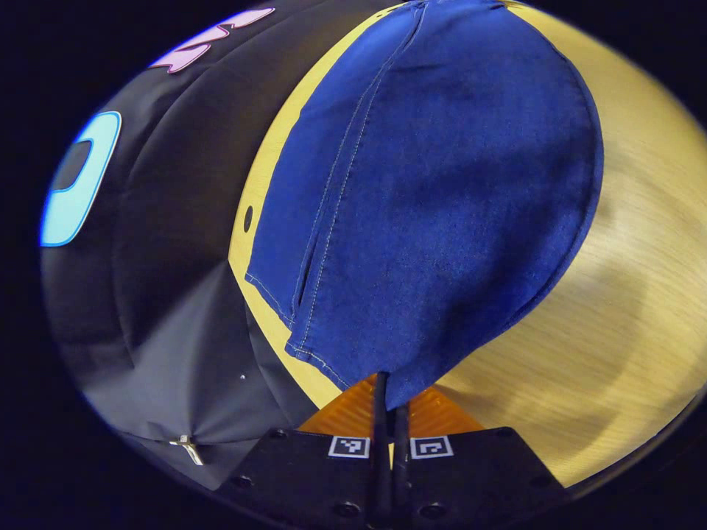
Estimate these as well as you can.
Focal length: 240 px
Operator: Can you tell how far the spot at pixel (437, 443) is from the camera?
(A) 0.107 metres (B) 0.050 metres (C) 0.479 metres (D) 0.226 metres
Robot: B
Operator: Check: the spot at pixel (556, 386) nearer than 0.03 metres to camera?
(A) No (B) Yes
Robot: A
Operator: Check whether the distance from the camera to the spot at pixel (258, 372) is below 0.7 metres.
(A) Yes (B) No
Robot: A
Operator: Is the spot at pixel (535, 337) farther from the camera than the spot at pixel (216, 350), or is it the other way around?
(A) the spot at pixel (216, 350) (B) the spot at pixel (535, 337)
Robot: A
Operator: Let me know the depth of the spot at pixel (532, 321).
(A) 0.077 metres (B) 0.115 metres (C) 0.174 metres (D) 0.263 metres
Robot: A
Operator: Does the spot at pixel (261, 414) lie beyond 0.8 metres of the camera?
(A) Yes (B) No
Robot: B
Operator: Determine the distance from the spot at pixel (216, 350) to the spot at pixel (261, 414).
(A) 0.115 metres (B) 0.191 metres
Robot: B
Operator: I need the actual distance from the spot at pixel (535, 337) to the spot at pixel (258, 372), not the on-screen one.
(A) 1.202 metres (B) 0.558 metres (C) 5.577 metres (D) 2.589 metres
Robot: B
